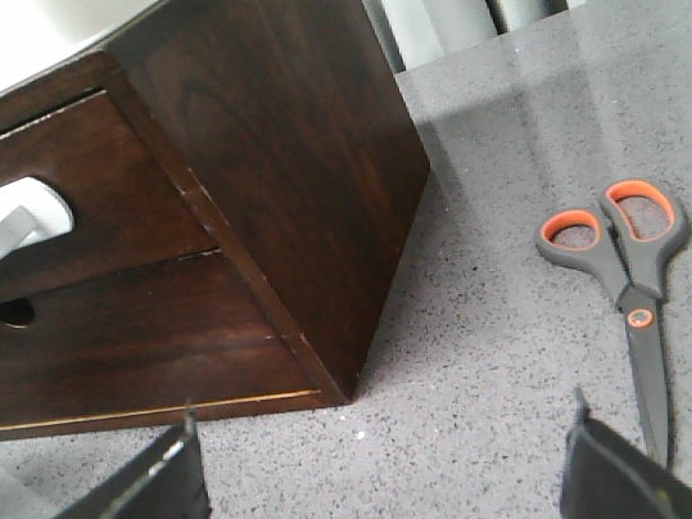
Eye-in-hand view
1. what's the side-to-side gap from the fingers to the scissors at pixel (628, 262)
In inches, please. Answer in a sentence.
Seen from the wrist camera, the scissors at pixel (628, 262) is offset from the fingertips by 5.1 in to the right.
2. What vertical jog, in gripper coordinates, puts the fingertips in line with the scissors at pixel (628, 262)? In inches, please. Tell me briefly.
Move the gripper 1.1 in down.
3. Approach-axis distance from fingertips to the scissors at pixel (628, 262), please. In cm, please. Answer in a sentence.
The along-axis distance from the fingertips to the scissors at pixel (628, 262) works out to 21.3 cm.
